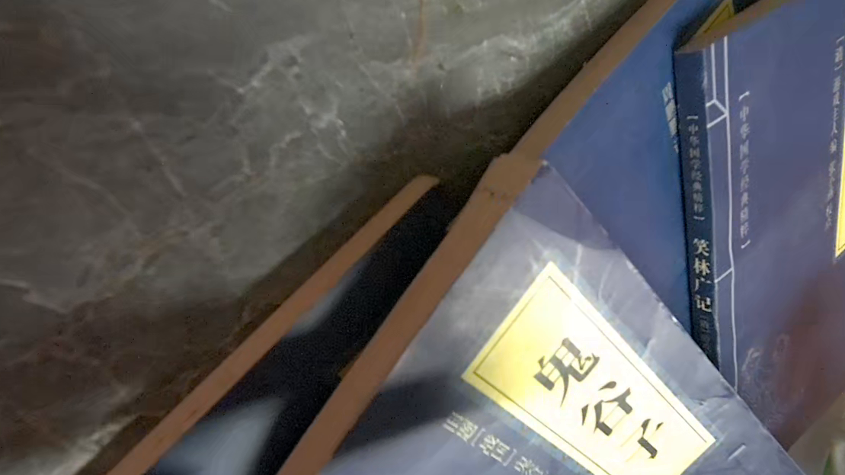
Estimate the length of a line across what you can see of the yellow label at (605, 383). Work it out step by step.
True size ≈ 3.0 cm
Endpoints: (556, 447), (633, 349)
Size in the image = sqrt((633 - 556)^2 + (447 - 349)^2) = 125 px
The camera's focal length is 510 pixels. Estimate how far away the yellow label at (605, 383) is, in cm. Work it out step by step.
Distance = focal length * true size / size in the image = 510 * 3.0 / 125 = 12.2 cm
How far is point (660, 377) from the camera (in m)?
0.137
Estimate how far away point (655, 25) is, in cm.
13.5
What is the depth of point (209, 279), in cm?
10.2
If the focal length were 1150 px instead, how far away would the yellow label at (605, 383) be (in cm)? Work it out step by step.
Distance = focal length * true size / size in the image = 1150 * 3.0 / 125 = 27.6 cm
